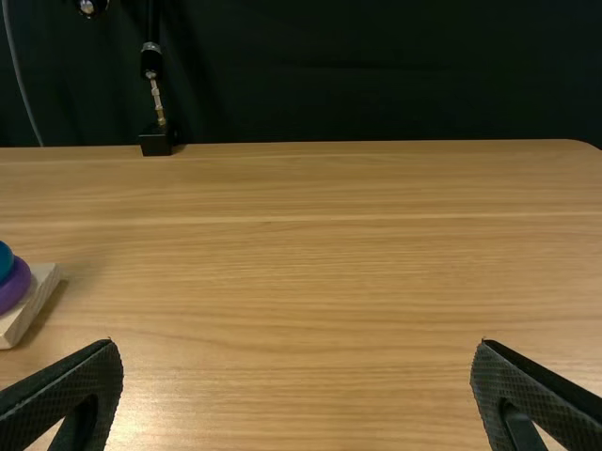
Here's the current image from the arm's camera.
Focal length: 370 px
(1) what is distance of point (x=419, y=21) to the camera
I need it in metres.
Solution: Maybe 0.591m.
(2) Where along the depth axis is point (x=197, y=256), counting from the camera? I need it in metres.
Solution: Point (x=197, y=256) sits about 0.367m away.
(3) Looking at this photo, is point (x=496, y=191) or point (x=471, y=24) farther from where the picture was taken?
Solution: Point (x=471, y=24) sits farther back.
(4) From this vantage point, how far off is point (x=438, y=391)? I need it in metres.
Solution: The camera is 0.243m from point (x=438, y=391).
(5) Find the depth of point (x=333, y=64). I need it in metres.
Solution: The camera is 0.632m from point (x=333, y=64).
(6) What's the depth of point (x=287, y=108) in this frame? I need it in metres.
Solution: Estimated at 0.674m.
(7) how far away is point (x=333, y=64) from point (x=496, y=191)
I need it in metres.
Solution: About 0.348m apart.
